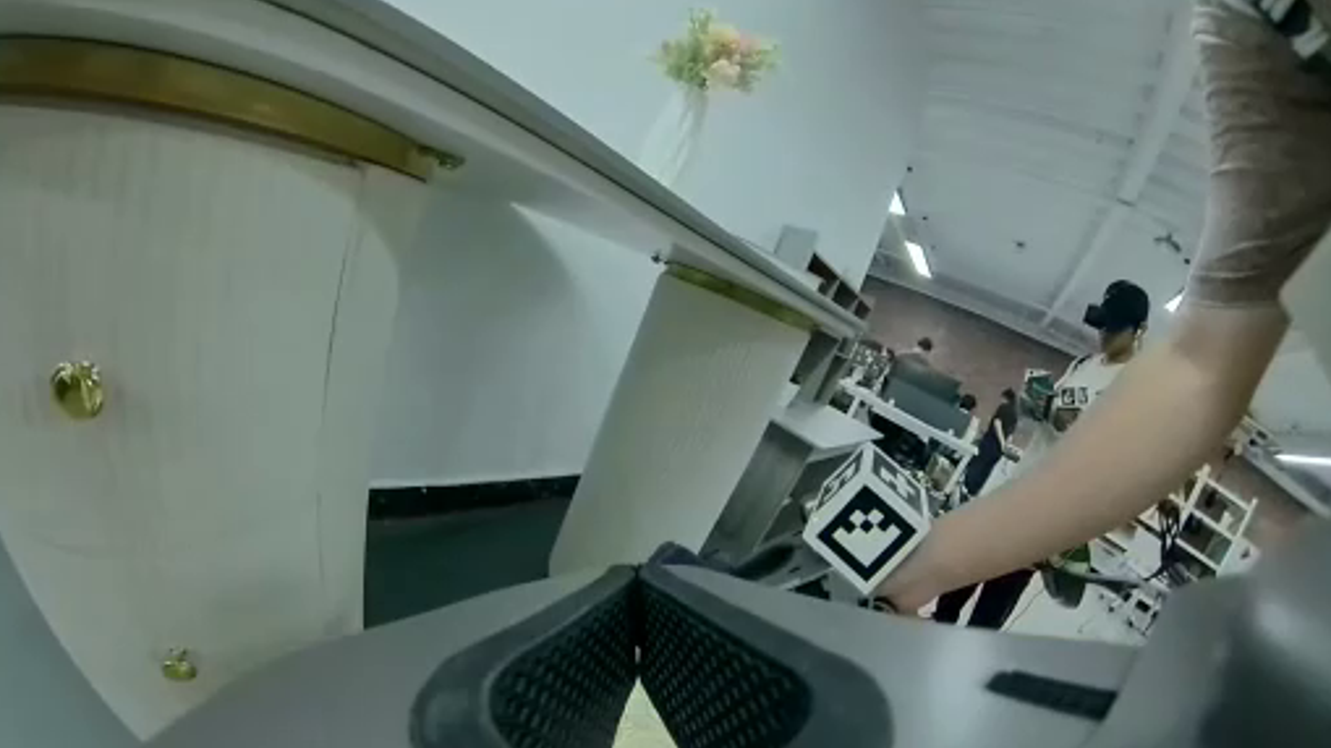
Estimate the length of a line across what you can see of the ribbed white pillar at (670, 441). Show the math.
Physical size ~ 25.5 cm
Edges: (604, 416), (741, 469)
Size in the image = sqrt((741 - 604)**2 + (469 - 416)**2) = 147 px
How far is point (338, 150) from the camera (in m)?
0.157
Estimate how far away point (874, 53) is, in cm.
115.6
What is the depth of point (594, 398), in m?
1.049
